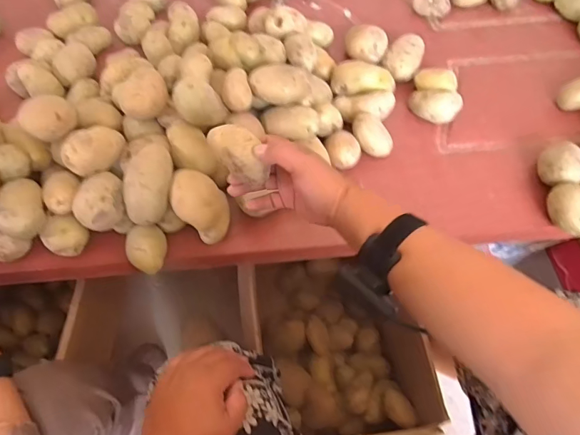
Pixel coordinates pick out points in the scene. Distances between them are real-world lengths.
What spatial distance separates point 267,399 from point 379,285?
0.18 m

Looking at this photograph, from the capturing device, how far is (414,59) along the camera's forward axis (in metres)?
0.73

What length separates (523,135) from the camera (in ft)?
2.36

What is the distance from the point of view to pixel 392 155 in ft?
2.22

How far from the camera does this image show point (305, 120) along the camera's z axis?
1.934ft

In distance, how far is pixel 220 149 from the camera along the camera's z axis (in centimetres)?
44.9

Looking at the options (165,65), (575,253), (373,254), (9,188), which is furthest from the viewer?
(575,253)

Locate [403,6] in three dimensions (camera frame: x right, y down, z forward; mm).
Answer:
(217, -406, 863)

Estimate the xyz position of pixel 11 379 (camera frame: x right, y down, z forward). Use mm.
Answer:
(-286, 166, 411)

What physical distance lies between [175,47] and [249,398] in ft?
1.92

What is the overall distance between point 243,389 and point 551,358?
279 mm

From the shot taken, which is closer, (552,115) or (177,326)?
(552,115)

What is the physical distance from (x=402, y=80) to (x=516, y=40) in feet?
0.85

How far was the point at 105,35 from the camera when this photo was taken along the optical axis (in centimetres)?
76.6

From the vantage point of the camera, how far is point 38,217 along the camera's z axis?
1.716ft

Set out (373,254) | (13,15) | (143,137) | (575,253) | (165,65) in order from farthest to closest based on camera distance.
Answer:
(575,253)
(13,15)
(165,65)
(143,137)
(373,254)

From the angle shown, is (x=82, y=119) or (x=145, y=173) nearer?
(x=145, y=173)

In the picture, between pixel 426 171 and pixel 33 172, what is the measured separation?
57.4 cm

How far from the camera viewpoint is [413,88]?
2.442 feet

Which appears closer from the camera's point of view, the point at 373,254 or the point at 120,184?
the point at 373,254

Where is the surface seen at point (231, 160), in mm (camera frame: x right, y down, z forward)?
(-63, -60, 451)

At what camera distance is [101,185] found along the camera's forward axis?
20.60 inches

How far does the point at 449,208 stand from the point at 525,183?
0.426 feet
